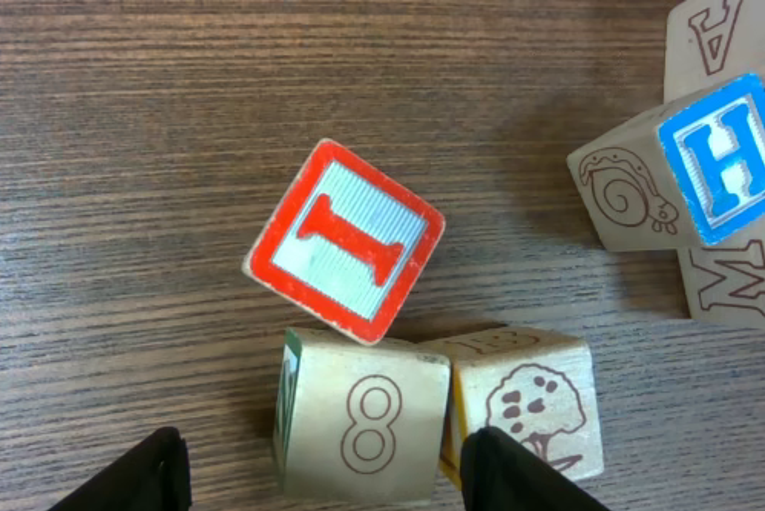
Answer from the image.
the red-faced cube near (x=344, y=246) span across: 30 mm
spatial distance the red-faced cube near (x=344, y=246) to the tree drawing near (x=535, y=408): 52 mm
